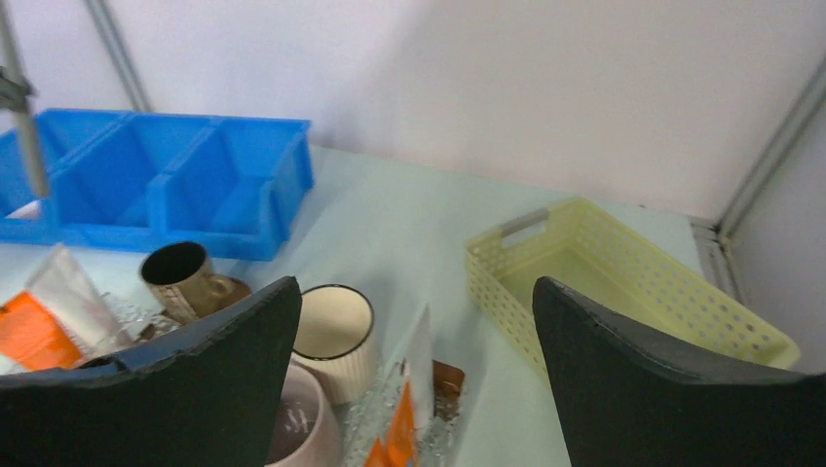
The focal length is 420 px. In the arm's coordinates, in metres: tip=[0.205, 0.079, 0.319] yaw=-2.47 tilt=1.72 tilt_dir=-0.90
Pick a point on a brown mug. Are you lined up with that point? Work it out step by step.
Brown mug: at (190, 291)
Going straight down, the gripper lands: below the image
Offset right in the image ≈ -0.236 m
Offset up in the image ≈ 0.179 m
Image right, in the arm's axes = (cos(yaw), sin(yaw)) = (cos(-2.47), sin(-2.47)) = (-0.783, -0.622)
Image up, in the arm's axes = (-sin(yaw), cos(yaw)) = (0.622, -0.783)
Move = offset right × image right + offset up × image up = -0.236 × (-0.783, -0.622) + 0.179 × (0.622, -0.783) = (0.296, 0.007) m
Target = tip + move = (0.205, 0.079) + (0.296, 0.007) = (0.501, 0.086) m
Distance to move = √(0.296² + 0.007²) = 0.296 m
Lined up (within 0.02 m)? 0.296 ≥ 0.02, so no
